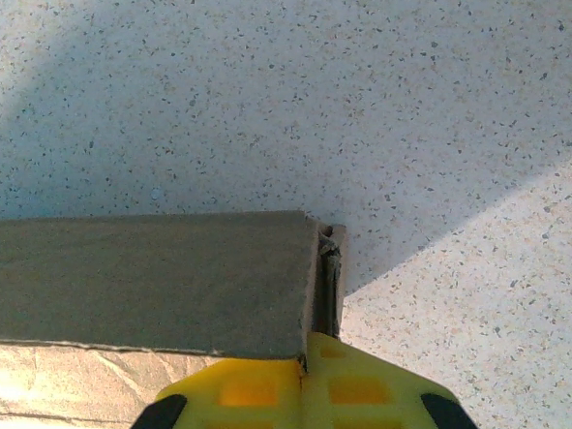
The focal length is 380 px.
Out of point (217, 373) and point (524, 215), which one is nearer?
point (217, 373)

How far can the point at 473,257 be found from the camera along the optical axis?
0.24 metres

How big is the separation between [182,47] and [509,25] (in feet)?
0.73

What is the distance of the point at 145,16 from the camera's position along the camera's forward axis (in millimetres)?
280

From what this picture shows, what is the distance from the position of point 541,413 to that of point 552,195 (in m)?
0.14

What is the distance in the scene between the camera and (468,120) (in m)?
0.24

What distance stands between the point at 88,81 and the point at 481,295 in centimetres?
32.1

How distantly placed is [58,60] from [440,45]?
0.28 metres

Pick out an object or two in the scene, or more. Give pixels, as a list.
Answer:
- paper box [150,283]

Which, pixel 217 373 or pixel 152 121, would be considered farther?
pixel 152 121

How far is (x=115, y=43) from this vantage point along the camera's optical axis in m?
0.28

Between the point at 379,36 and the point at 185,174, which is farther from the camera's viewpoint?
the point at 185,174

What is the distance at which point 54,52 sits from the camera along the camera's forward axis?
29.4 cm

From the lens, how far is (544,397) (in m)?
0.24

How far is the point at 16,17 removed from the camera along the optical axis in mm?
298

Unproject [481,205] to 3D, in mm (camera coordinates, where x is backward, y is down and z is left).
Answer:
(-243, -6, -128)

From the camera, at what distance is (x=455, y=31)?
9.59 inches

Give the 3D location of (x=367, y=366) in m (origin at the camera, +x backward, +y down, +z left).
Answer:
(-0.072, 0.029, -0.016)
